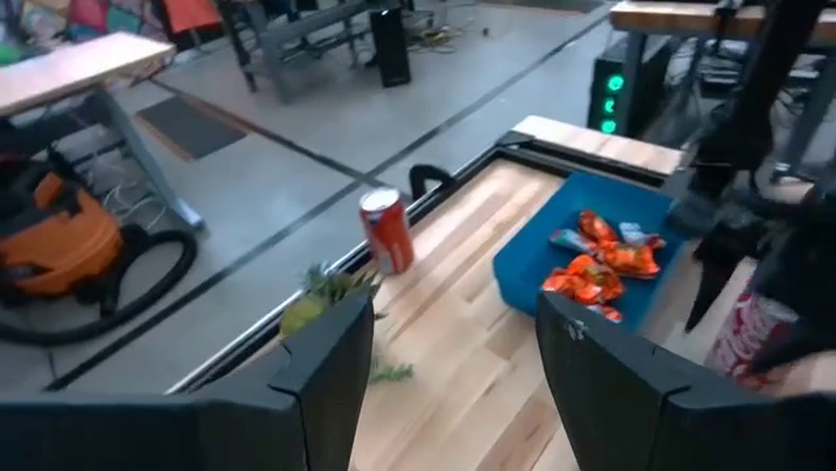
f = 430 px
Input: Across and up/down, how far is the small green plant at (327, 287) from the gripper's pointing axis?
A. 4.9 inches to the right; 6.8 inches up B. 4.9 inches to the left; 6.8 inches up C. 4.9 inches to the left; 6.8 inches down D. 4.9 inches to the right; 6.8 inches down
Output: C. 4.9 inches to the left; 6.8 inches down
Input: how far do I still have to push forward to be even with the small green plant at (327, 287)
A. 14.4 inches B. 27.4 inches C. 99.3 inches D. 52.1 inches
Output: A. 14.4 inches
